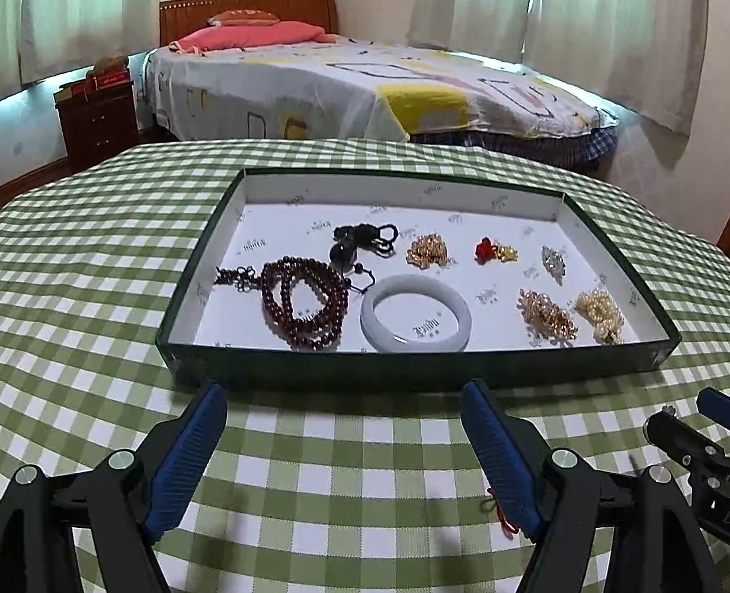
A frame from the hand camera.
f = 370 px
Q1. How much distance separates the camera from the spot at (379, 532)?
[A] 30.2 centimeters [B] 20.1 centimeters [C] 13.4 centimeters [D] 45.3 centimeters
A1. C

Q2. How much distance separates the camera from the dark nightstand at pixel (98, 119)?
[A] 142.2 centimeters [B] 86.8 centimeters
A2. A

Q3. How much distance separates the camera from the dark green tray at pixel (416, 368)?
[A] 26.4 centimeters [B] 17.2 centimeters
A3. B

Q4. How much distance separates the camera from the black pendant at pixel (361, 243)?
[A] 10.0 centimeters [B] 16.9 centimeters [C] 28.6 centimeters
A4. C

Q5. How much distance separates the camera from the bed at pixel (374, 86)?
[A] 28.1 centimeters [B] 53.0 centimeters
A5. B

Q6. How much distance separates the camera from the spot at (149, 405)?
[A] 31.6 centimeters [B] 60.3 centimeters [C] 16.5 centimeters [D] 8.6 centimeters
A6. C

